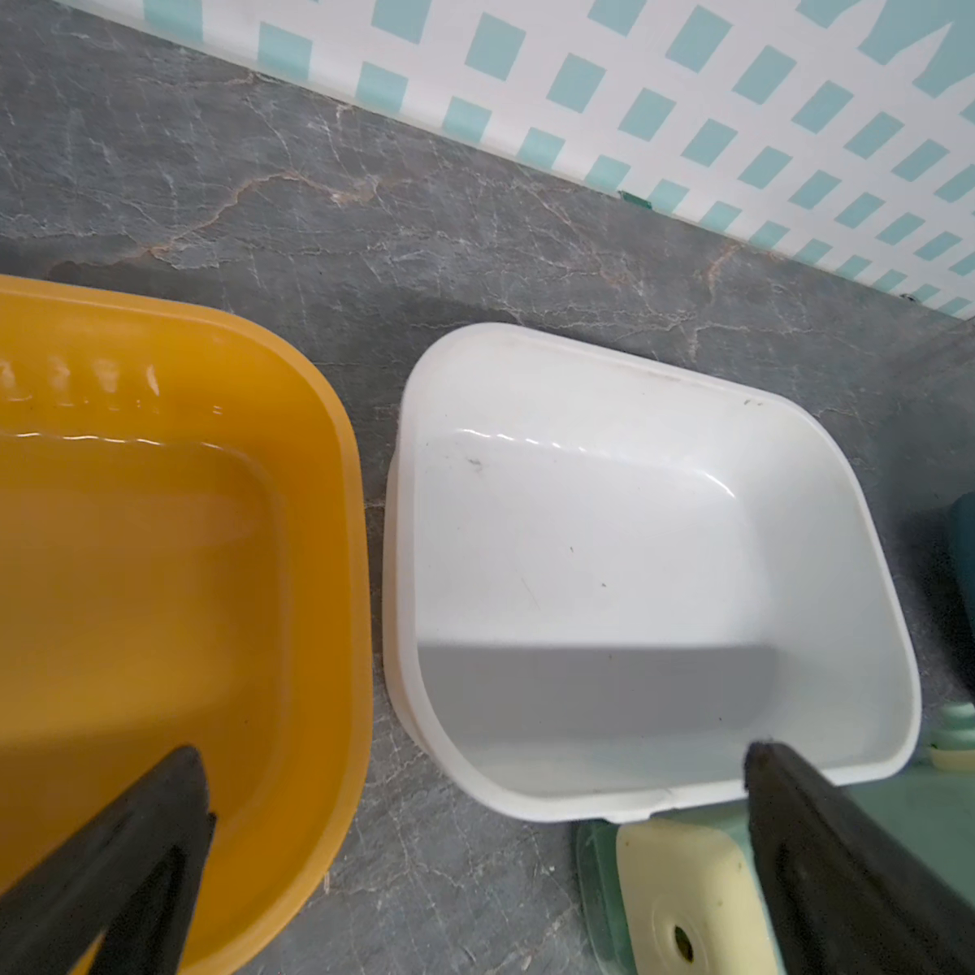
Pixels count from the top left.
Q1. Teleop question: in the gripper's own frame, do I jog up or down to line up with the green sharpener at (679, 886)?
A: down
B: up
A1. A

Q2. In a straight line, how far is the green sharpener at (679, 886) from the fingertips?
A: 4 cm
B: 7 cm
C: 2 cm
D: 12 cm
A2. D

